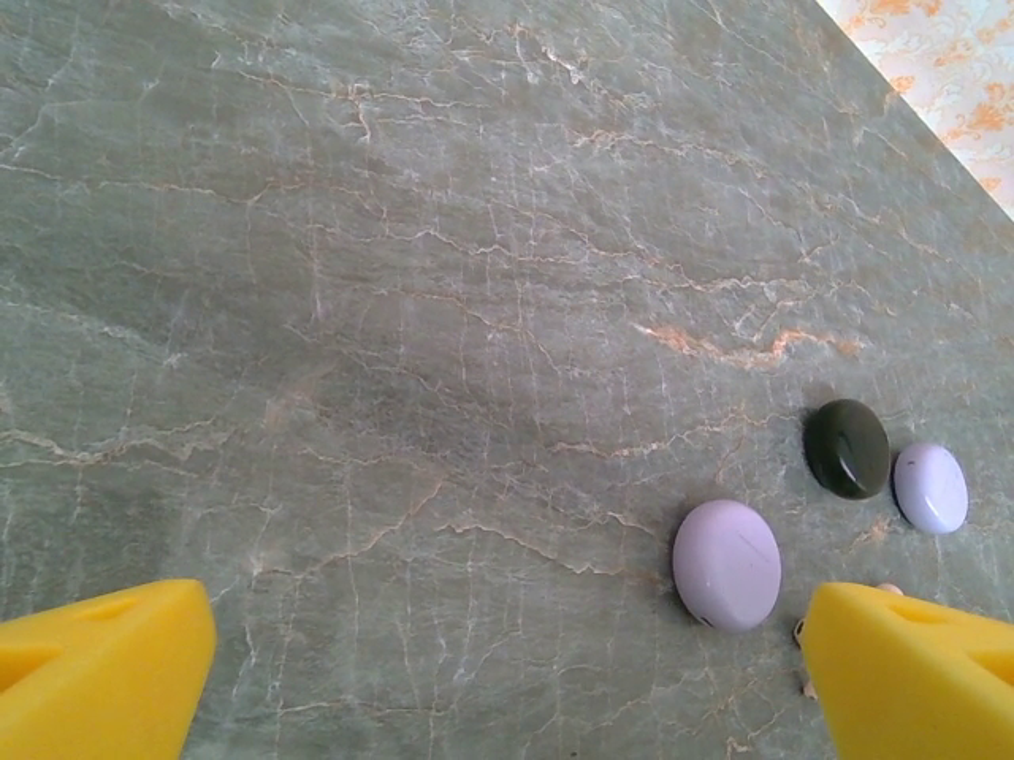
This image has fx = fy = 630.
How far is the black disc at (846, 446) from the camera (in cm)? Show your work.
True span: about 4.8 cm
Opposite edges: (837, 399), (857, 499)
Span in pixels = sqrt((857 - 837)^2 + (499 - 399)^2) = 102 px
Distance = focal length * true span / span in pixels = 630 * 4.8 / 102 = 29.6 cm
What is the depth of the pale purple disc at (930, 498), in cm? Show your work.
True span: about 4.7 cm
Opposite edges: (930, 444), (930, 532)
Span in pixels = 532 - 444 = 88 px
Distance = focal length * true span / span in pixels = 630 * 4.7 / 88 = 33.6 cm
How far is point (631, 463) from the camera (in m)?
0.241
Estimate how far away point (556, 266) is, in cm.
24.3
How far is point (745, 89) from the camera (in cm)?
34.7
